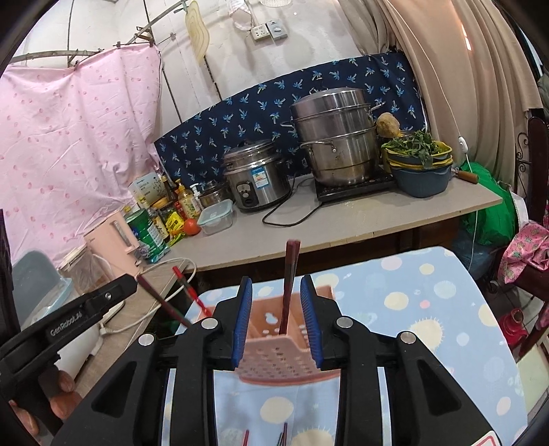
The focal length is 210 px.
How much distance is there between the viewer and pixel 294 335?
0.262 metres

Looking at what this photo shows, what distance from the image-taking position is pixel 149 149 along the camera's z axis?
997 millimetres

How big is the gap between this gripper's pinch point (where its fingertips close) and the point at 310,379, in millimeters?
232

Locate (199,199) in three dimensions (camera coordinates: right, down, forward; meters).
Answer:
(-0.393, -0.158, 1.039)

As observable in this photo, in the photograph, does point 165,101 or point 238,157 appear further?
point 165,101

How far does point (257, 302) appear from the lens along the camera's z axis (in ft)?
0.880

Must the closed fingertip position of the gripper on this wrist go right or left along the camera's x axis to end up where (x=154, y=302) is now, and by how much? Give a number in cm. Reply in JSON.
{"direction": "left", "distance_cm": 32.5}

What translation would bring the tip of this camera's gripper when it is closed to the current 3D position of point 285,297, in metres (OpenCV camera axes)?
(0.011, 0.043, 0.116)

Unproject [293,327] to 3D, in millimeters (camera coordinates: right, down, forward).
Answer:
(23, 130, 264)

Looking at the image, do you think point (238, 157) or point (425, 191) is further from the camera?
point (238, 157)

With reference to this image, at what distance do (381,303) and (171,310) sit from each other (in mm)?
345

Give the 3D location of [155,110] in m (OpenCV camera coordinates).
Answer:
(-0.720, -0.715, 0.975)

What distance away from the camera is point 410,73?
2.088 ft

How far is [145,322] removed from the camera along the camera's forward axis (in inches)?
16.58

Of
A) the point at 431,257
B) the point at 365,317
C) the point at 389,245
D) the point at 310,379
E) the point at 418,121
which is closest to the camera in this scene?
the point at 310,379

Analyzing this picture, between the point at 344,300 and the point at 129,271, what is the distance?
0.685 m

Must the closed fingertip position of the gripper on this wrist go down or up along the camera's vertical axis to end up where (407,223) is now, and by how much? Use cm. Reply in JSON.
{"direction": "up", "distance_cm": 5.5}

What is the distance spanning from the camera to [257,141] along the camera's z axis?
2.630 feet

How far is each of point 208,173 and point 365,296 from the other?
1.046 metres

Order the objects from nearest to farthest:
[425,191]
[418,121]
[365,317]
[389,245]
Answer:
[365,317]
[425,191]
[389,245]
[418,121]

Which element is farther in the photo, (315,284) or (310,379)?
(315,284)

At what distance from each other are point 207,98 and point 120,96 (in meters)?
0.499

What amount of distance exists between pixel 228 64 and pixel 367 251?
1.143 meters

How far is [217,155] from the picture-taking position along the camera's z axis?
3.476 feet

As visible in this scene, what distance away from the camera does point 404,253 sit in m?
0.425

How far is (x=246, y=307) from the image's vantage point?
10.1 centimetres

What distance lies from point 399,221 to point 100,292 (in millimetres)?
595
